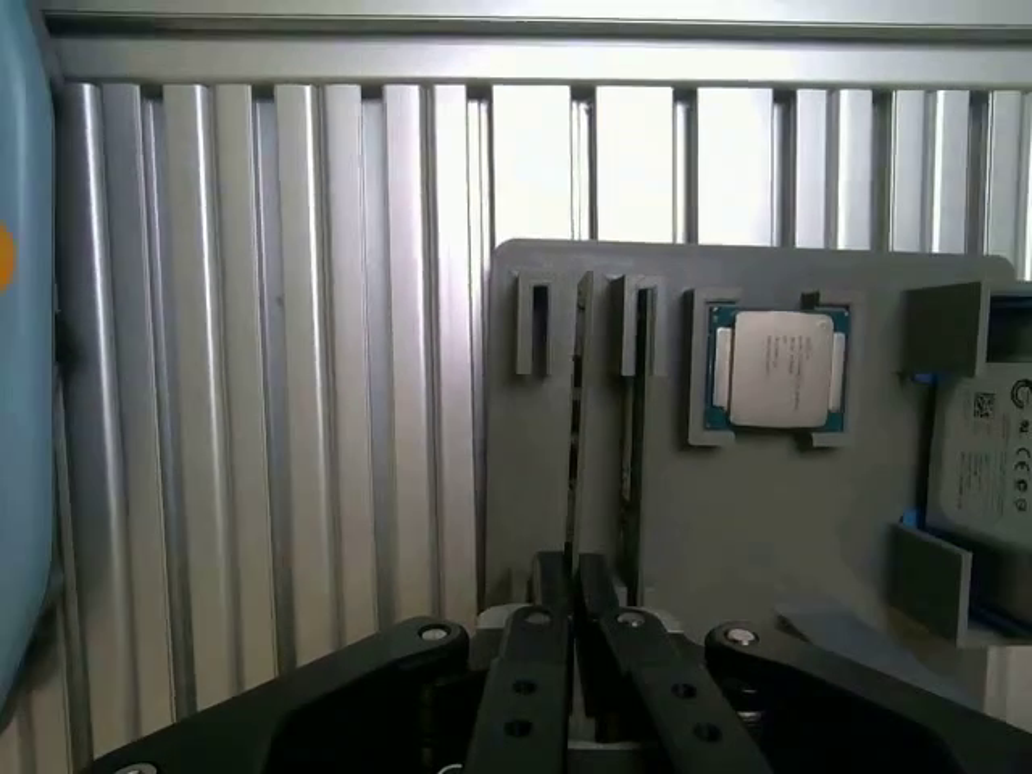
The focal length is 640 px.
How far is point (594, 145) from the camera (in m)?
0.240
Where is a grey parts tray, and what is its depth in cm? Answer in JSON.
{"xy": [726, 528], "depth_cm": 24.2}
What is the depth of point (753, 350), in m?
0.224
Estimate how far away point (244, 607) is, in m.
0.241
